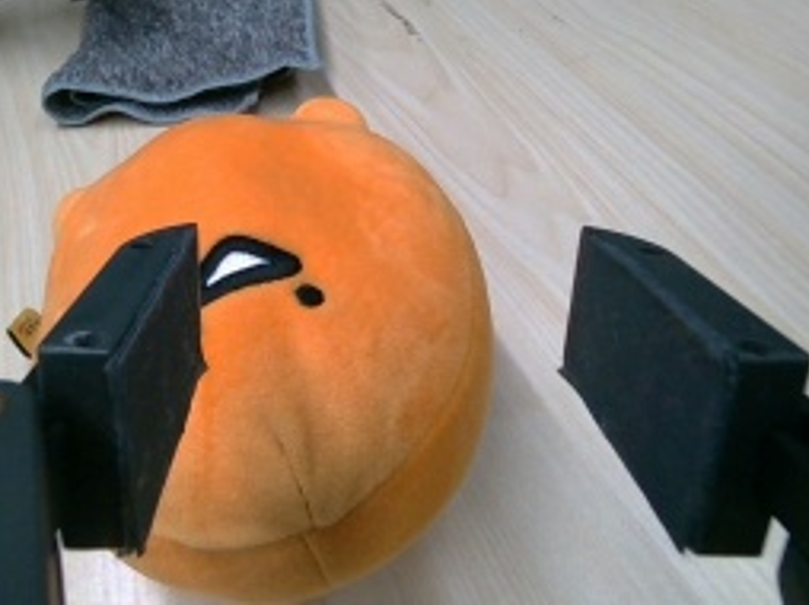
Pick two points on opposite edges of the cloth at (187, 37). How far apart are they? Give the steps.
Actual span ≈ 13.8 cm
Edges: (71, 54), (314, 19)
Apparent span = √((314 − 71)² + (54 − 19)²) = 246 px
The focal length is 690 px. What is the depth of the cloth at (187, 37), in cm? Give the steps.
Depth = focal length × actual span / apparent span = 690 × 13.8 / 246 = 38.7 cm
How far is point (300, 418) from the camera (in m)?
0.136
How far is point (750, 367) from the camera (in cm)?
6.7
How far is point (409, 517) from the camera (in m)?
0.149
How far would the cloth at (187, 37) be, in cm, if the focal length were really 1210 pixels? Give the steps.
Depth = focal length × actual span / apparent span = 1210 × 13.8 / 246 = 67.9 cm
